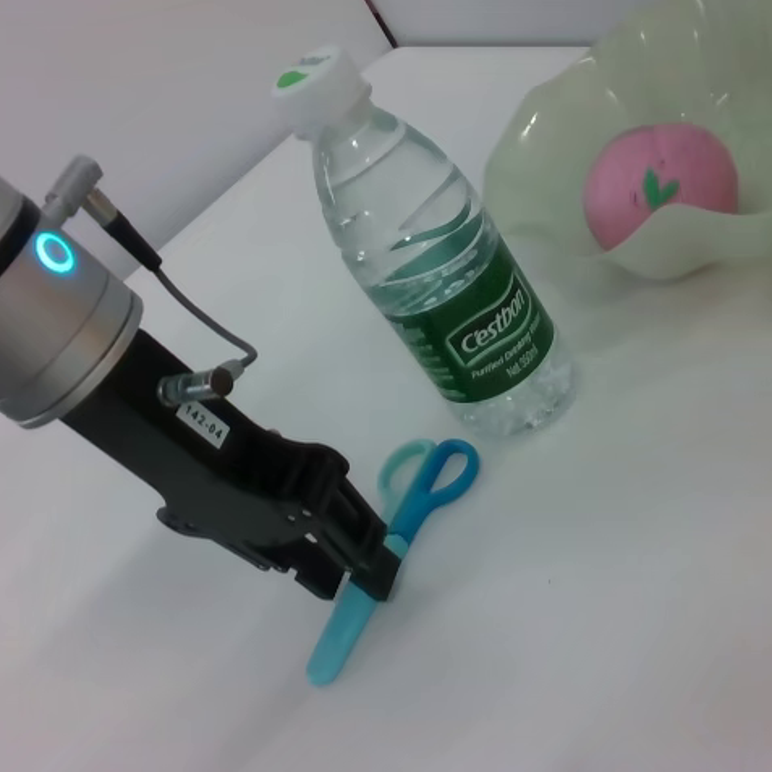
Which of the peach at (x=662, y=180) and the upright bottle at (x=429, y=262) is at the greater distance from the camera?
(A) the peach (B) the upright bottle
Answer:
A
